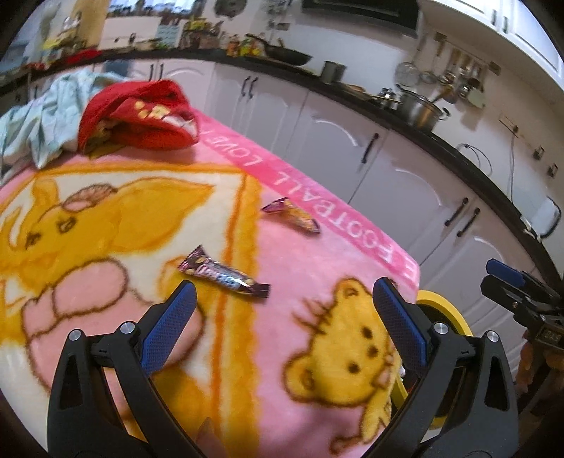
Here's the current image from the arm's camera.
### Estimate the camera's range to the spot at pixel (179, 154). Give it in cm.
~32.6 cm

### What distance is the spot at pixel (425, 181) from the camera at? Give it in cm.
~62.1 cm

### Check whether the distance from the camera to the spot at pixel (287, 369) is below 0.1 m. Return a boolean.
false

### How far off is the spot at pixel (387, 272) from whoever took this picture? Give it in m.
~0.277 m

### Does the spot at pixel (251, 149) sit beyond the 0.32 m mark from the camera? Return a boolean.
true

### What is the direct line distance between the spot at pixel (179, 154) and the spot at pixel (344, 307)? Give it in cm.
~33.6 cm

